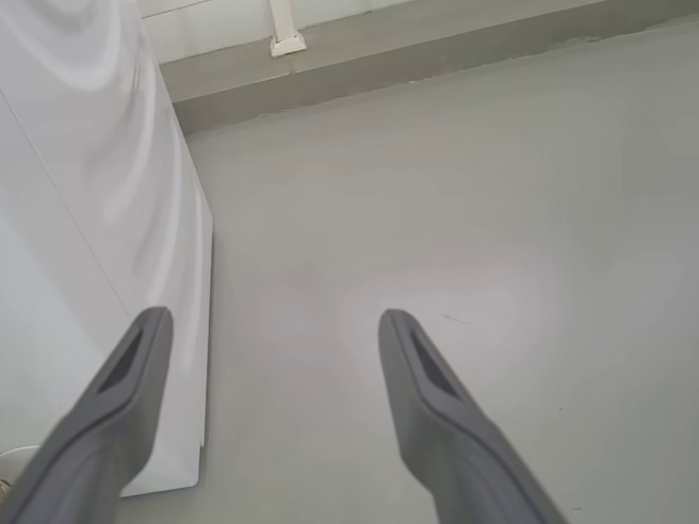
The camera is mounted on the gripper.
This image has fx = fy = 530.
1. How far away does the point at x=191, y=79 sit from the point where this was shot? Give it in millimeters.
approximately 1089 millimeters
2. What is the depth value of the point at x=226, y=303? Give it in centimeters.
approximately 67.8 centimeters
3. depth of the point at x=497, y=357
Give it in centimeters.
approximately 57.0 centimeters
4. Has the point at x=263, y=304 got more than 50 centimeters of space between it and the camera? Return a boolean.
true
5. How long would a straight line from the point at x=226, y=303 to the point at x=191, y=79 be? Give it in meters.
approximately 0.631 meters
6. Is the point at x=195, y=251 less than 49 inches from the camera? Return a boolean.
true
